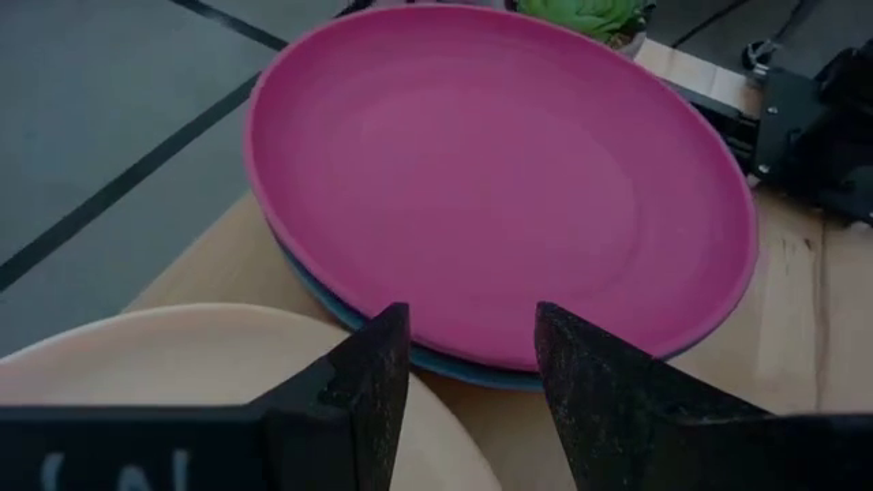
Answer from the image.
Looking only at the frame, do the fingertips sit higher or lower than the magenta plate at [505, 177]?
lower
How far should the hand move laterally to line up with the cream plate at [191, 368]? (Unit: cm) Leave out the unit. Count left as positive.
+9.3
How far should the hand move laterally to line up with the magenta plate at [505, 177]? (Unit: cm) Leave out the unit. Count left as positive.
-1.8
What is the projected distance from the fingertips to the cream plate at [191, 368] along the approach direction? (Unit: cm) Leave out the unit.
2.7
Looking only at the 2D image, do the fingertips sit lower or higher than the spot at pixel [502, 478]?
higher
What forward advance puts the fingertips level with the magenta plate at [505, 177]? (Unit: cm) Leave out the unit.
9.5
